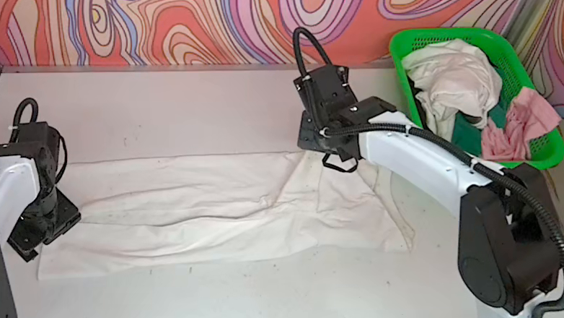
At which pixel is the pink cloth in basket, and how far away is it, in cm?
(529, 115), 103.8 cm
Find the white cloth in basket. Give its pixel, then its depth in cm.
(447, 78), 106.4 cm
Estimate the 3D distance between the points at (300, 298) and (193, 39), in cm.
63.0
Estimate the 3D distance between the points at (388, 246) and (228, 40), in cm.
58.3
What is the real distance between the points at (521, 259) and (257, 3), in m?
0.777
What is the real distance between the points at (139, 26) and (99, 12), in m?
0.091
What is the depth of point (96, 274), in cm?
91.0
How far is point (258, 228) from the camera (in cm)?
95.9
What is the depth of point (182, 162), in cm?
106.4
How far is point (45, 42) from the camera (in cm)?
122.1
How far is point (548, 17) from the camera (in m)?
1.105
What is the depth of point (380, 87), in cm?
121.2
